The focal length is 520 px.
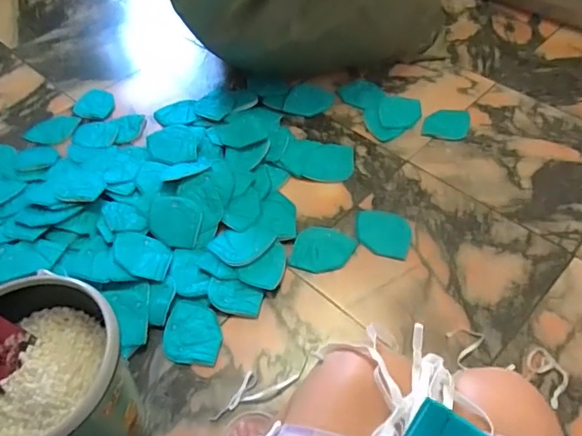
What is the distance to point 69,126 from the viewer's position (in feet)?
4.457

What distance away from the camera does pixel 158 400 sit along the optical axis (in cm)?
88.2

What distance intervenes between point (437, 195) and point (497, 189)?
0.132 m

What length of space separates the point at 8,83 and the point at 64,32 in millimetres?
289

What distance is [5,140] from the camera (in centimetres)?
133.6

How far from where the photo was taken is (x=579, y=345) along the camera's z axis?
2.993ft

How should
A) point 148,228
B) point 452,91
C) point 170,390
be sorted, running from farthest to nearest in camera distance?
point 452,91 → point 148,228 → point 170,390

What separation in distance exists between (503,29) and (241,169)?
3.032 ft

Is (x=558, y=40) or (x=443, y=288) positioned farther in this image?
(x=558, y=40)

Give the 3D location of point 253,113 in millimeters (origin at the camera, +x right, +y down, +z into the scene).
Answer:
(-94, -264, 1316)

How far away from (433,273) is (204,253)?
17.84 inches

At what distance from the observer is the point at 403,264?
1.028m

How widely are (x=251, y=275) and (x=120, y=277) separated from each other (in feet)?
0.819

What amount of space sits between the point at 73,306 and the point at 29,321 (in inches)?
2.44

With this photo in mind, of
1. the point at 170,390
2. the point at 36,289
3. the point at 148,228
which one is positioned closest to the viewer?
the point at 36,289

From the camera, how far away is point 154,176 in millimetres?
1171

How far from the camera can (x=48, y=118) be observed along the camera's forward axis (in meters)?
1.393

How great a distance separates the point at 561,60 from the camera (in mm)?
1431

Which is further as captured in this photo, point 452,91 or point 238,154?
point 452,91

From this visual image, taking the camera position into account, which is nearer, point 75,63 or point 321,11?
point 321,11

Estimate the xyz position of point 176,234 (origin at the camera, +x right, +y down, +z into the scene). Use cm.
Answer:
(-23.7, 3.4, 108.0)

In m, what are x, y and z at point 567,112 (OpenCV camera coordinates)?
(0.681, -0.260, 1.284)

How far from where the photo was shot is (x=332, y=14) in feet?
4.056
